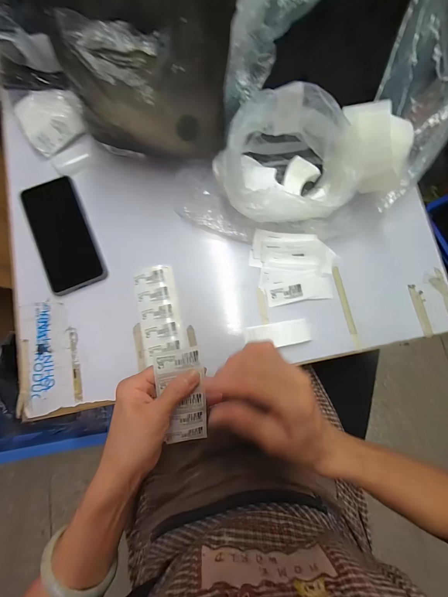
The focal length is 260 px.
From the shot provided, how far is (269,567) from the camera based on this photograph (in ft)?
0.741

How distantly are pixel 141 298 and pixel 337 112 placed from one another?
326 millimetres

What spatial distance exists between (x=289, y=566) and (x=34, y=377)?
0.351 metres

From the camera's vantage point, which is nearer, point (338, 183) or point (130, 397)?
point (130, 397)

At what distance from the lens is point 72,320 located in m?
0.363

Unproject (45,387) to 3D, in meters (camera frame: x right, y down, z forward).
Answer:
(-0.236, 0.117, 0.347)

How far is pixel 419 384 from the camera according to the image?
3.586 feet

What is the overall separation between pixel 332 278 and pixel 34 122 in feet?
1.563

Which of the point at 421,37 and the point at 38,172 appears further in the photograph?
the point at 38,172

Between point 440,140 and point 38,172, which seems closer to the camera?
point 440,140

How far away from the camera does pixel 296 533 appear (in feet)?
0.890

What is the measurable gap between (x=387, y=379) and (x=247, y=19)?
122.0 centimetres

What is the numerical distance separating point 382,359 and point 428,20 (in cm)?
108.3

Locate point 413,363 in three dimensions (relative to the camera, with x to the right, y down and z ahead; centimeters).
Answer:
(79.0, 27.2, 110.0)

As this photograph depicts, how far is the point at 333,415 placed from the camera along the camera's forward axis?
402 millimetres

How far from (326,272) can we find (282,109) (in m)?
0.211

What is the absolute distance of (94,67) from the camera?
0.251 m

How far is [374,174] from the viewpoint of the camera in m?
0.320

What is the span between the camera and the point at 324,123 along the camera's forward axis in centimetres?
30.6

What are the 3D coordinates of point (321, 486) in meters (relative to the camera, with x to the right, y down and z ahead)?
(0.123, 0.239, 0.334)

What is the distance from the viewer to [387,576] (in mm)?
210

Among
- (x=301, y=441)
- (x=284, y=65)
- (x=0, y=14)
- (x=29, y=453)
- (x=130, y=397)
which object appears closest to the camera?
(x=301, y=441)

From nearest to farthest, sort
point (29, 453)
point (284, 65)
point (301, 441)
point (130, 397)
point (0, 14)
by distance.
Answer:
point (301, 441) < point (130, 397) < point (0, 14) < point (284, 65) < point (29, 453)
